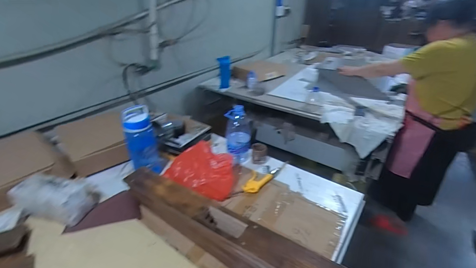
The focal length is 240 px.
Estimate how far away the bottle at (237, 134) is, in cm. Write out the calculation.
Edge pixels: (237, 104), (240, 163)
Physical size ≈ 25.2 cm
Size in pixels = √((240 - 237)² + (163 - 104)²) = 59 px
Distance from the camera = focal length × physical size / size in pixels = 240 × 25.2 / 59 = 102.5 cm
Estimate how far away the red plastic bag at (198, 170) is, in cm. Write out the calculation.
Edge pixels: (172, 161), (232, 190)
Physical size ≈ 24.8 cm
Size in pixels = √((232 - 172)² + (190 - 161)²) = 67 px
Distance from the camera = focal length × physical size / size in pixels = 240 × 24.8 / 67 = 88.8 cm
